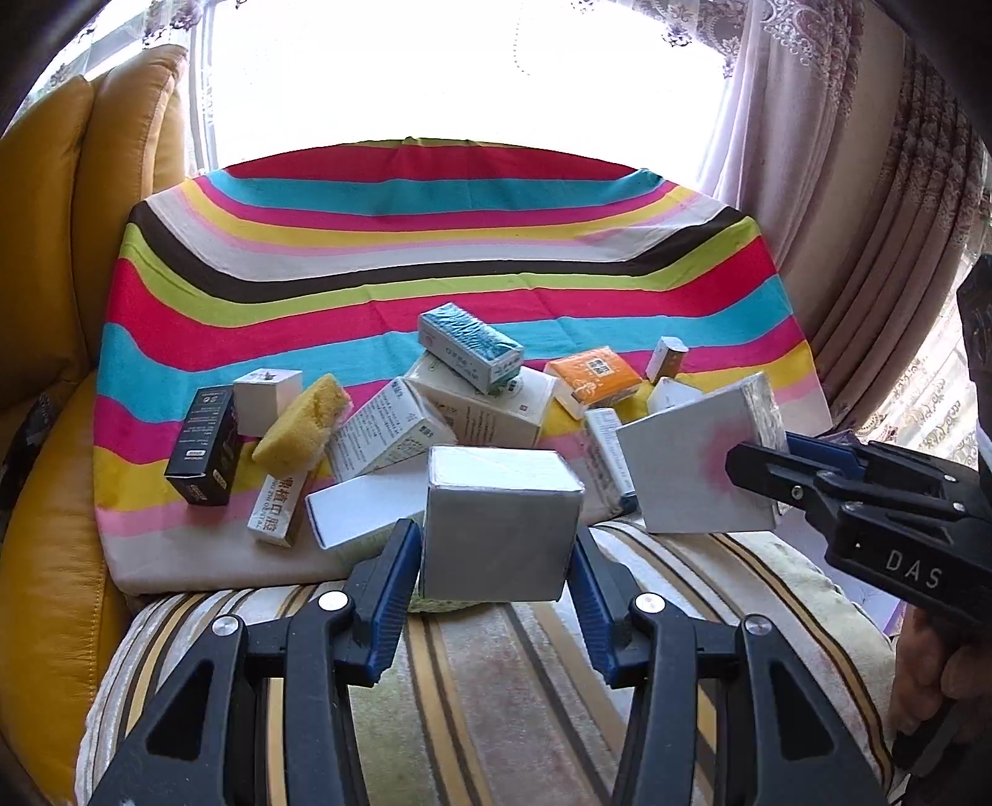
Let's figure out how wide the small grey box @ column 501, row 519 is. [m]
roughly 0.041 m
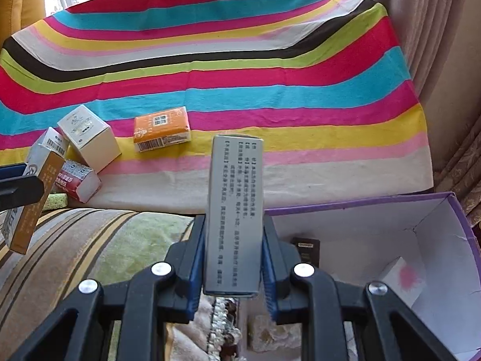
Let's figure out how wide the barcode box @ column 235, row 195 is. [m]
roughly 0.023 m
